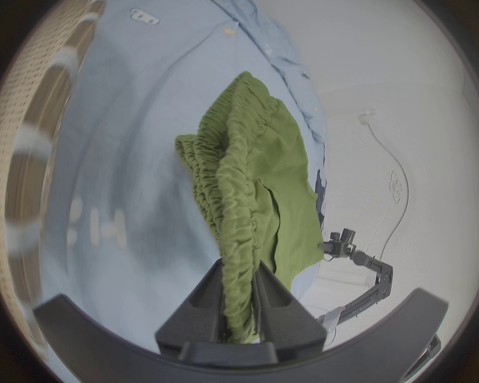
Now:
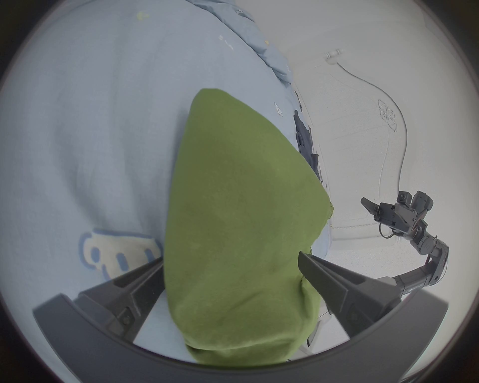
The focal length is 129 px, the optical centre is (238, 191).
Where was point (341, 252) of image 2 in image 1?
[321, 290]
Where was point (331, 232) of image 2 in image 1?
[317, 272]
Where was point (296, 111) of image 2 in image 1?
[319, 171]
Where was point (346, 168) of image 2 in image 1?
[345, 225]
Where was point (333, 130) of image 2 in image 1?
[344, 189]
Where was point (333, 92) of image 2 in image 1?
[356, 154]
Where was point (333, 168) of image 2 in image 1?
[335, 221]
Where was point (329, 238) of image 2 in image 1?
[315, 276]
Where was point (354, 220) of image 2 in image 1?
[338, 267]
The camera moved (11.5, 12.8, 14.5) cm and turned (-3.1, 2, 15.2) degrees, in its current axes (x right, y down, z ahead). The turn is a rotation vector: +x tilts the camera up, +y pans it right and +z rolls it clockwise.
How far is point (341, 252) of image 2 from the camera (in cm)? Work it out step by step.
In image 1: (321, 290)
Lens distortion: too large to triangulate
Depth ≈ 57.7 cm
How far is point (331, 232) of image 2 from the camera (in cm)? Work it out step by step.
In image 1: (317, 272)
Lens distortion: too large to triangulate
Depth ≈ 65.6 cm
